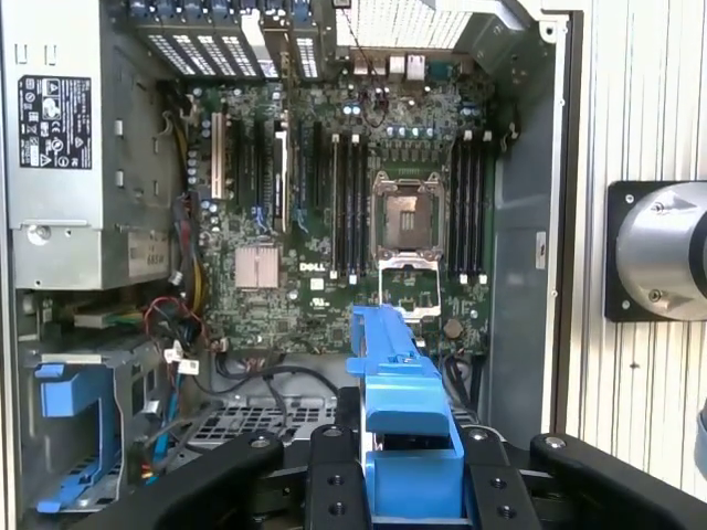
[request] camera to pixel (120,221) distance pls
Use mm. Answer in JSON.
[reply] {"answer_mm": 340}
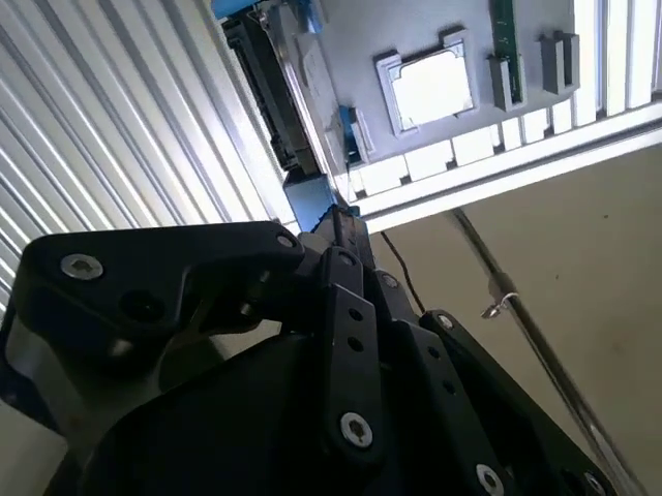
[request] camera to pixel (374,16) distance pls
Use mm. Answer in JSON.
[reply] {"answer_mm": 273}
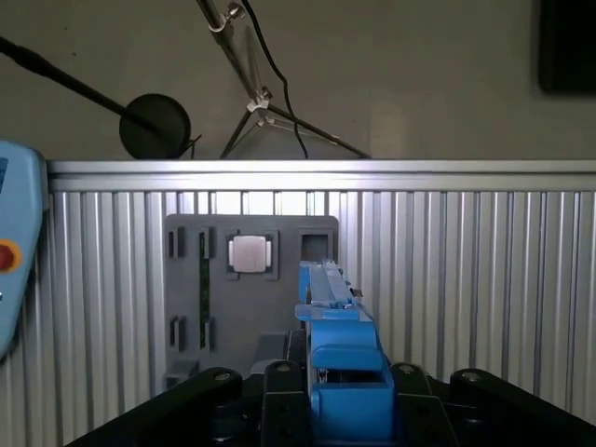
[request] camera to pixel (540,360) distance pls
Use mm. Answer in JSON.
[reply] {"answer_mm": 444}
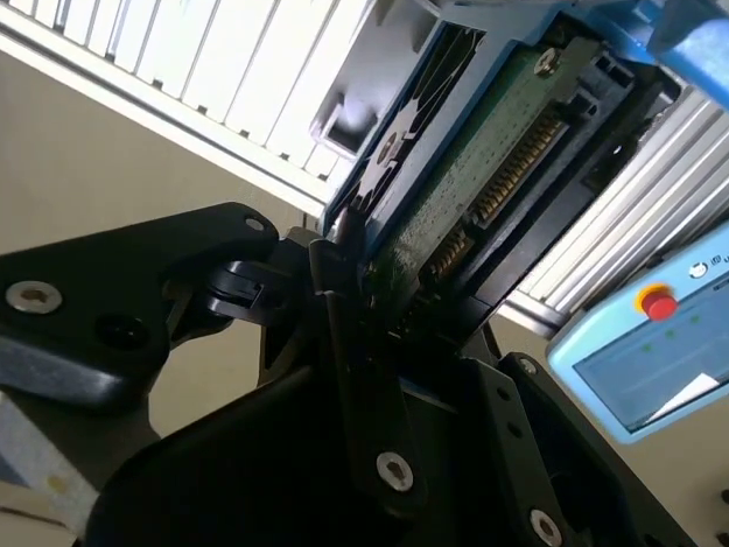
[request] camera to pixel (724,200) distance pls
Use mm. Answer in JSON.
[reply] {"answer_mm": 449}
